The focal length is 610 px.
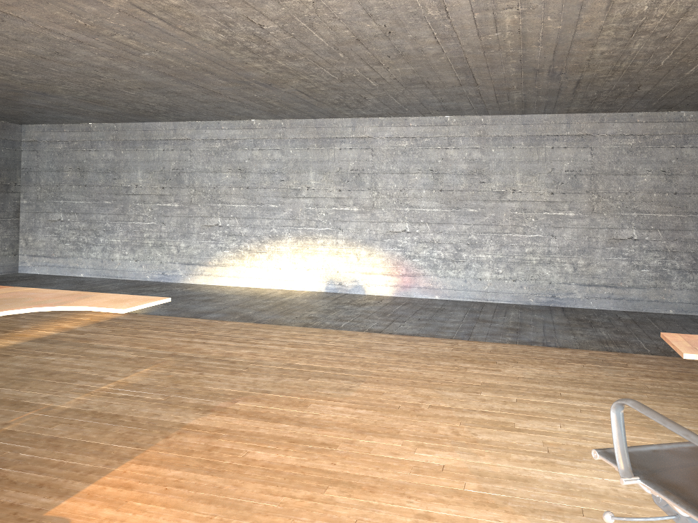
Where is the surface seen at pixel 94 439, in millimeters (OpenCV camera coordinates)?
(-1290, 898, 3216)

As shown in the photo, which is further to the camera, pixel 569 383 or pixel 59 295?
pixel 569 383

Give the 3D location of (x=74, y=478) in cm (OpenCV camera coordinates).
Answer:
(-120, 94, 278)

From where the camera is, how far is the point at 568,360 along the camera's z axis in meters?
5.08

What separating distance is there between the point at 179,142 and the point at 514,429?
777cm

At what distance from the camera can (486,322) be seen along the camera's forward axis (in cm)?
710

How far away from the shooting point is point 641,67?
17.7ft

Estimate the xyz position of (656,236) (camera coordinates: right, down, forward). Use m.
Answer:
(3.97, -0.32, 7.94)

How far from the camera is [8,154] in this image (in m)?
10.4

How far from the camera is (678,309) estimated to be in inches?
313

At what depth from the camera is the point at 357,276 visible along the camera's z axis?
29.9 feet

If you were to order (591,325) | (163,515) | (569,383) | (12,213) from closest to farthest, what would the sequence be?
(163,515) < (569,383) < (591,325) < (12,213)

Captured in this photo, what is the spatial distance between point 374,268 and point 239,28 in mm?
5091

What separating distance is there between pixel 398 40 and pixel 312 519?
3519mm

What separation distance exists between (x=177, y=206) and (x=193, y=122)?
4.52 feet

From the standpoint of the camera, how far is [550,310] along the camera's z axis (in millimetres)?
8019

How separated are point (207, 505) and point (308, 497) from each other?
41 cm

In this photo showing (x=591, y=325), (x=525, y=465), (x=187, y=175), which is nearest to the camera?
(x=525, y=465)

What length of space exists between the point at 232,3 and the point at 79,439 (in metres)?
2.71

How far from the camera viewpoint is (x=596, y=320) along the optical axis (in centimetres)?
734

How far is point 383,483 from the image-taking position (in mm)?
2801

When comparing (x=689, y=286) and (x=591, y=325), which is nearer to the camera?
(x=591, y=325)

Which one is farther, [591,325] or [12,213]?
[12,213]
